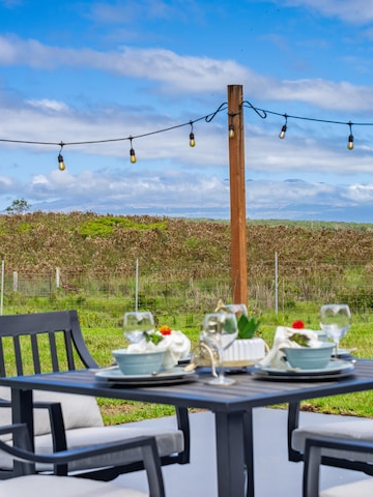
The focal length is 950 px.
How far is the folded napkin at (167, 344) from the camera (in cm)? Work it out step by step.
Edge pixels: (127, 350), (190, 341)
Actual span ~ 19.6 cm
Span in the image = sqrt((190 - 127)**2 + (350 - 341)**2) = 64 px
Distance from the camera = focal length * actual span / span in the image = 950 * 19.6 / 64 = 290.9 cm
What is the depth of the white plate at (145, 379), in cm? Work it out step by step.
Edge pixels: (95, 376), (197, 376)
Actual span ~ 29.9 cm
Span in the image = 197 - 95 = 102 px
Distance from the camera = focal length * actual span / span in the image = 950 * 29.9 / 102 = 278.5 cm
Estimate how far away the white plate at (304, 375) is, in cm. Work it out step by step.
Edge pixels: (253, 377), (353, 367)
Actual span ~ 29.5 cm
Span in the image = sqrt((353 - 253)**2 + (377 - 367)**2) = 100 px
Distance from the camera = focal length * actual span / span in the image = 950 * 29.5 / 100 = 280.2 cm
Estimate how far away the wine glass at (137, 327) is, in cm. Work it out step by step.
Edge pixels: (137, 311), (137, 343)
Actual span ~ 9.9 cm
Span in the image = 343 - 311 = 32 px
Distance from the camera = focal length * actual span / span in the image = 950 * 9.9 / 32 = 293.9 cm
